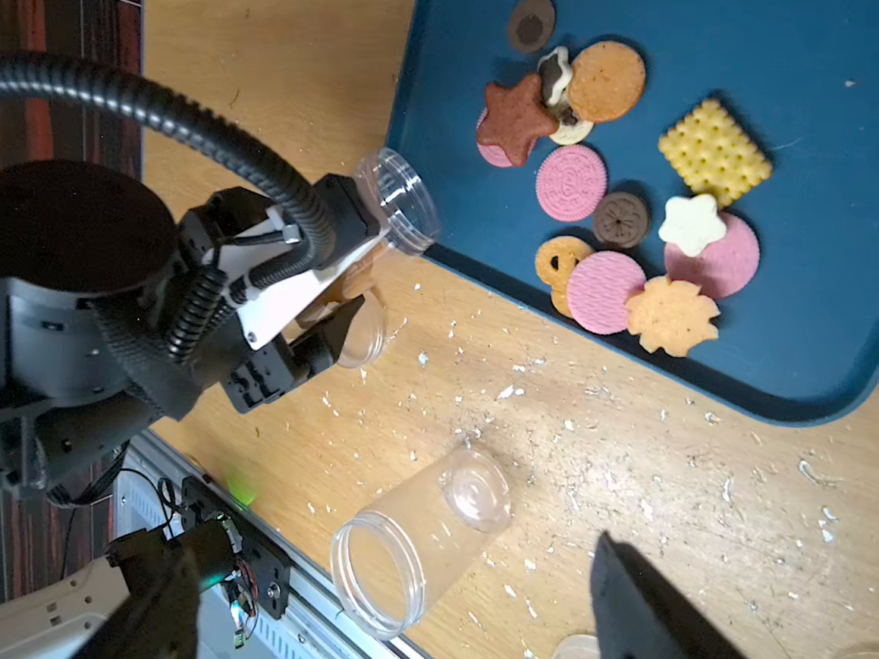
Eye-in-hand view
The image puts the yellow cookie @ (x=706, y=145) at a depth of 25.8 centimeters.
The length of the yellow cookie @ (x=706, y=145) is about 4.6 centimeters.
